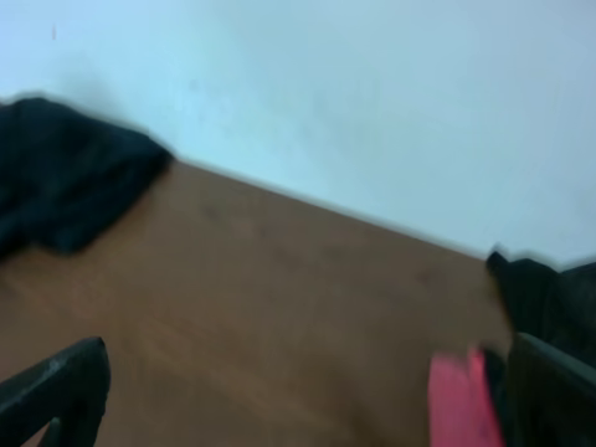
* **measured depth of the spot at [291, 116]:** 0.599 meters
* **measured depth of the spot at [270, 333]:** 0.461 meters
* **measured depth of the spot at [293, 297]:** 0.506 meters
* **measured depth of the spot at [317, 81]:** 0.555 meters
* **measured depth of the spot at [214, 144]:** 0.683 meters
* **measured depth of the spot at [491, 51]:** 0.457 meters
